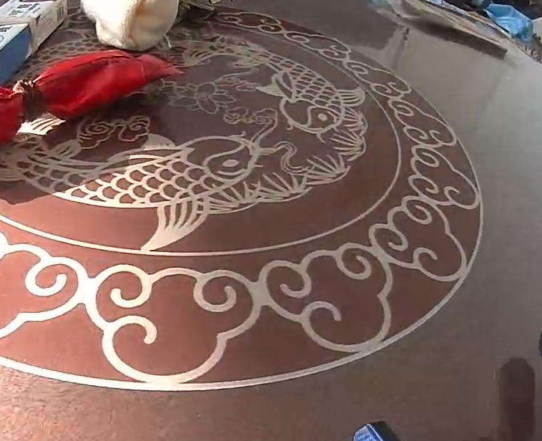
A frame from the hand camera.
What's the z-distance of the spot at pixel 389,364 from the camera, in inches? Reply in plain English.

The distance from the camera to the spot at pixel 389,364 is 6in.

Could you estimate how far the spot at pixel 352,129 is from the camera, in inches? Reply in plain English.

From the viewpoint of this photo, the spot at pixel 352,129 is 10in away.

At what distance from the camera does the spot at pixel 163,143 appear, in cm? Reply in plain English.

Along the camera's viewing axis, the spot at pixel 163,143 is 20cm out.

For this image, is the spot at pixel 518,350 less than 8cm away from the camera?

No

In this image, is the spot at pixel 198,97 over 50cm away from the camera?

No

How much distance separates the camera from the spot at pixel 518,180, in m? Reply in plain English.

The distance from the camera to the spot at pixel 518,180 is 0.27m.

